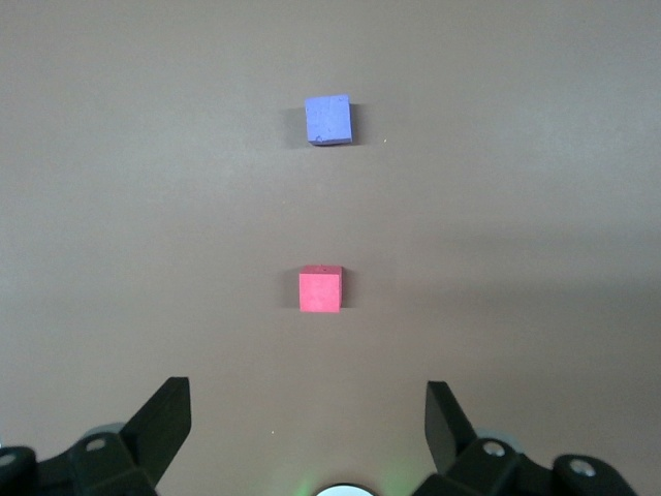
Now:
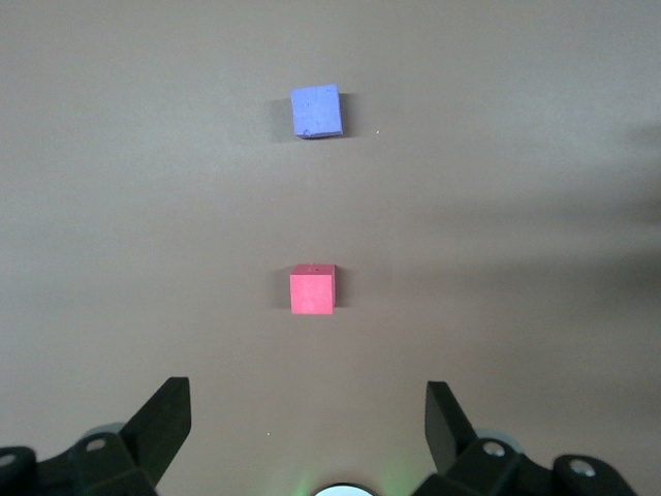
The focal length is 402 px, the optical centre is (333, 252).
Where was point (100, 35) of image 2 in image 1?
[127, 45]
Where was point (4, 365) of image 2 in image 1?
[17, 359]
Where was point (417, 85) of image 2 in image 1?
[423, 97]
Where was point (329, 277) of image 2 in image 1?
[337, 277]
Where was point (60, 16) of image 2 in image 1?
[91, 27]
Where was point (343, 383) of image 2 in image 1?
[347, 383]
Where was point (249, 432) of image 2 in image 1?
[254, 430]
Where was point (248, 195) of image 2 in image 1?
[260, 198]
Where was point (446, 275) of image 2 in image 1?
[449, 278]
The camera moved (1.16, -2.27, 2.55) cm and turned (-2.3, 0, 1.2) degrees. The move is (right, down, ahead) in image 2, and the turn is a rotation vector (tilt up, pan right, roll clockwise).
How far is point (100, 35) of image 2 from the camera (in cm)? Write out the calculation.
Same point in image 1: (127, 45)
Lens distortion: small
Without the rotation = (127, 45) rotated by (2.3, 0, -1.2) degrees = (118, 29)
Shift in x = 118 - 100 = 18 px
Pixels from centre = 118 - 333 = -215 px
Depth = (focal length * move right - pixels from centre * move ahead) / shift = (402 * 1.16 - (-215) * 2.55) / 18 = (466.32 - (-548.25)) / 18 = 1014.57 / 18 = 56.4 cm
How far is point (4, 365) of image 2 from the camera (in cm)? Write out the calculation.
Same point in image 1: (17, 359)
Lens distortion: small
Without the rotation = (17, 359) rotated by (2.3, 0, -1.2) degrees = (22, 348)
Shift in x = 22 - 4 = 18 px
Pixels from centre = 22 - 333 = -311 px
Depth = (focal length * move right - pixels from centre * move ahead) / shift = (402 * 1.16 - (-311) * 2.55) / 18 = (466.32 - (-793.05)) / 18 = 1259.37 / 18 = 70.0 cm
